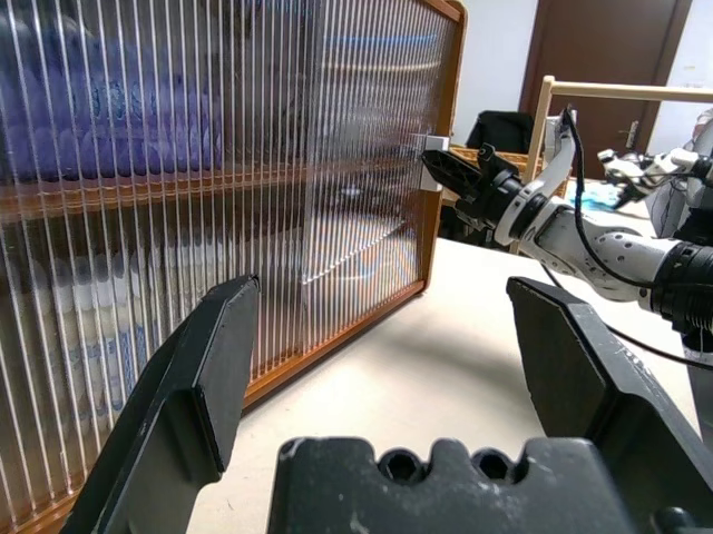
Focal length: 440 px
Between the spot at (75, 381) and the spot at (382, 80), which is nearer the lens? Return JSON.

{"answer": "spot at (75, 381)"}

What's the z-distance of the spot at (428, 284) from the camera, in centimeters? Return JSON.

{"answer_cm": 55.6}

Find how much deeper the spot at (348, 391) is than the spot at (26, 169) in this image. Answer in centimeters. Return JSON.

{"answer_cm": 16.1}

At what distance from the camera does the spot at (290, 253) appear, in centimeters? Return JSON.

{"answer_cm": 32.3}

